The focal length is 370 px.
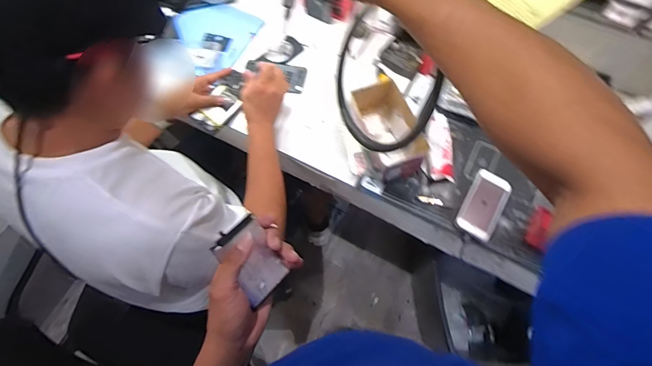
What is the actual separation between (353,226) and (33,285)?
1168mm

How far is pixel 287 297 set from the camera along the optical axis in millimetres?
1404

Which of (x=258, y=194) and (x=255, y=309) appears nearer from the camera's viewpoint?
(x=255, y=309)

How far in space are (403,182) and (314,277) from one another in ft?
2.592

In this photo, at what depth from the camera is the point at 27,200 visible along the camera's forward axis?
1.586 ft

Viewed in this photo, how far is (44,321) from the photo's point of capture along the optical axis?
131.9 cm

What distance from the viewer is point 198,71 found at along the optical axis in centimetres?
89.1

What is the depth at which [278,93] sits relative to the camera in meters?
0.749

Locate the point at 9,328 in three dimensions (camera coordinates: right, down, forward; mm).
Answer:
(-639, 293, 749)

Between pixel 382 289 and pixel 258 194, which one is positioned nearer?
pixel 258 194

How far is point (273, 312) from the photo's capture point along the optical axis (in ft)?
4.545

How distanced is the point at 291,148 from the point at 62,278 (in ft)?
3.736

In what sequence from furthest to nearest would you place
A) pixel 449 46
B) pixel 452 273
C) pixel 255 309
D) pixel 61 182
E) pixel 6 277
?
pixel 452 273 > pixel 6 277 > pixel 61 182 > pixel 255 309 > pixel 449 46

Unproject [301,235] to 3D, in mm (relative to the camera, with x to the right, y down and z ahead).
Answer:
(-94, 202, 1437)

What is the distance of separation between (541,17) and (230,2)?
0.770 m

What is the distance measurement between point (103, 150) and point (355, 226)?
110.1 cm

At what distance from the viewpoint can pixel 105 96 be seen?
452 mm

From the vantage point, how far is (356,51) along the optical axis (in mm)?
891

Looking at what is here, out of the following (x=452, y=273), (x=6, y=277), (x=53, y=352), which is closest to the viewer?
(x=6, y=277)

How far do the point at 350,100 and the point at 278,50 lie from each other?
0.278 metres

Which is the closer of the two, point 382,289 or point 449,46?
point 449,46

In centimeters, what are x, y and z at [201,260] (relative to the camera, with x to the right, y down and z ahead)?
(-18.0, 11.2, 53.9)

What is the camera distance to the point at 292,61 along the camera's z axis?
34.95 inches
